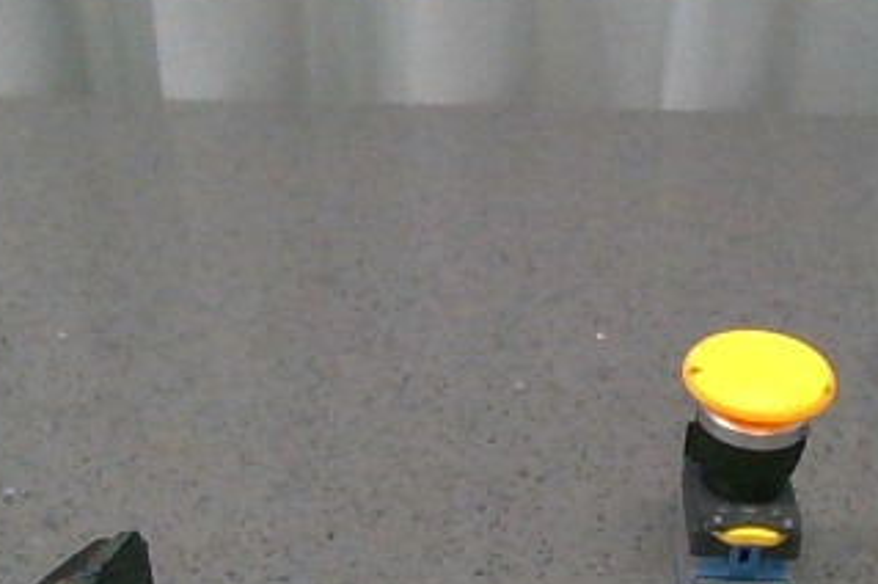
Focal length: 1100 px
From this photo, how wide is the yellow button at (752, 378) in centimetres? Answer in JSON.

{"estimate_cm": 3.8}

